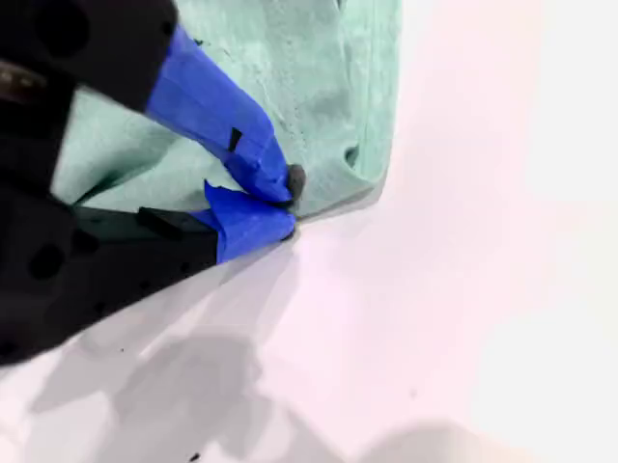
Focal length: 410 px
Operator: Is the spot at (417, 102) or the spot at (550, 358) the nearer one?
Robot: The spot at (550, 358) is the nearer one.
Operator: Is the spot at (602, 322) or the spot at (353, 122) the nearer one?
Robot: The spot at (602, 322) is the nearer one.
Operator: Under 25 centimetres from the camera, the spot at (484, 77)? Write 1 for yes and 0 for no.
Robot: 1
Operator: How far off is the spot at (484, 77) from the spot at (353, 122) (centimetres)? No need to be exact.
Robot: Just about 5 centimetres.
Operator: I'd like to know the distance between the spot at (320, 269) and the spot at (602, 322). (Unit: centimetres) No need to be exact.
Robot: Roughly 8 centimetres.
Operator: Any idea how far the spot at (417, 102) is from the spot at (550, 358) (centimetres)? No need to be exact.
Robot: 10 centimetres or so.
